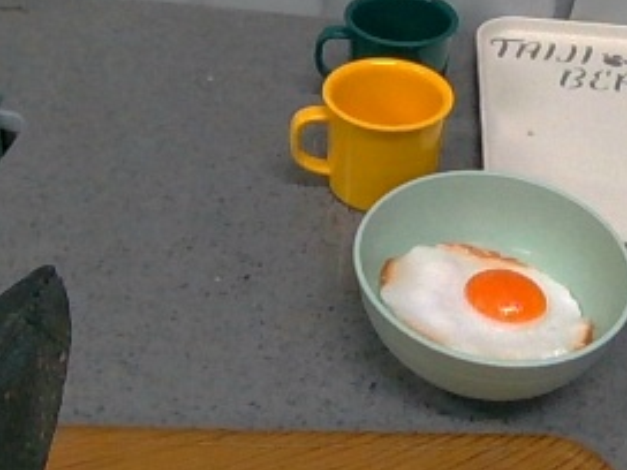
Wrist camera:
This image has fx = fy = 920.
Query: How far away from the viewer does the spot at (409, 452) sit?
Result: Roughly 41 cm.
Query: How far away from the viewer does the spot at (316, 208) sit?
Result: Roughly 55 cm.
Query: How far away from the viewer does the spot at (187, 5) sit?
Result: Roughly 76 cm.
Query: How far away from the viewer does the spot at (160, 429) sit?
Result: Roughly 41 cm.
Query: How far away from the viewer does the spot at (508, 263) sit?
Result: Roughly 49 cm.
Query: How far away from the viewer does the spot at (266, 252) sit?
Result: Roughly 52 cm.
